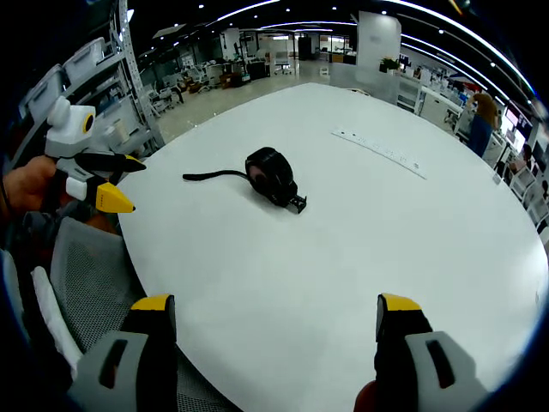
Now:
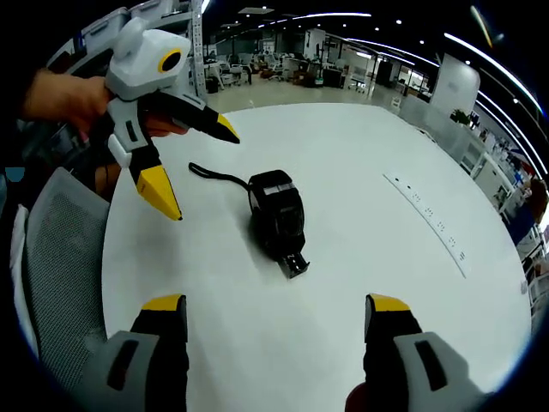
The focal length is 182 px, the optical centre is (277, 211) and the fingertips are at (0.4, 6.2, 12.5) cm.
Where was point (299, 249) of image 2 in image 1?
[295, 193]
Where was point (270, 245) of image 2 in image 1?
[276, 197]
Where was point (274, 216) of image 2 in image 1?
[275, 173]
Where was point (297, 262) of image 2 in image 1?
[298, 201]
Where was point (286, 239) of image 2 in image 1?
[286, 187]
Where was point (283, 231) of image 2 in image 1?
[283, 182]
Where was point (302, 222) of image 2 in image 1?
[291, 174]
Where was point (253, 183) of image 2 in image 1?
[251, 160]
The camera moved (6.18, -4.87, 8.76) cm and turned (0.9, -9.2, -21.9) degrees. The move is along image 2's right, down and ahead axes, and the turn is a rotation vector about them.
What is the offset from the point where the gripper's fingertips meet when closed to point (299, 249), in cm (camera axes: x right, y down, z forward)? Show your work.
In image 1: (295, 193)
Lens distortion: small
Without the rotation = (295, 193) rotated by (-0.9, 9.2, 21.9) degrees = (330, 209)
Shift in y = 209 - 249 = -40 px
Pixels from centre = 209 - 211 = -2 px
Depth = (focal length * move down - pixels from centre * move ahead) / shift = (182 * (-4.87) - (-2) * 8.76) / (-40) = (-886.34 - (-17.52)) / (-40) = -868.82 / (-40) = 21.7 cm
Right of the camera = (x - centre x) * depth / focal length = (299 - 277) * 21.7 / 182 = 2.6 cm
Down from the camera = (y - centre y) * depth / focal length = (249 - 211) * 21.7 / 182 = 4.5 cm
From the fingertips = (right, down, depth) - fingertips = (2.6, 4.5, 21.7) - (0.4, 6.2, 12.5) = (2.2, -1.7, 9.2) cm
Would the fingertips close on that exact spot? no
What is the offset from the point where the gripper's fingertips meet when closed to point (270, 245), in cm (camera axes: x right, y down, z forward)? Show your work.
In image 1: (276, 197)
Lens distortion: small
Without the rotation = (276, 197) rotated by (-0.9, 9.2, 21.9) degrees = (310, 206)
Shift in x = 310 - 270 = 40 px
Pixels from centre = 310 - 277 = 33 px
Depth = (focal length * move right - pixels from centre * move ahead) / shift = (182 * 6.18 - 33 * 8.76) / 40 = (1124.76 - 289.08) / 40 = 835.68 / 40 = 20.9 cm
Right of the camera = (x - centre x) * depth / focal length = (270 - 277) * 20.9 / 182 = -0.8 cm
Down from the camera = (y - centre y) * depth / focal length = (245 - 211) * 20.9 / 182 = 3.9 cm
From the fingertips = (right, down, depth) - fingertips = (-0.8, 3.9, 20.9) - (0.4, 6.2, 12.5) = (-1.2, -2.3, 8.4) cm
Would the fingertips close on that exact spot? no
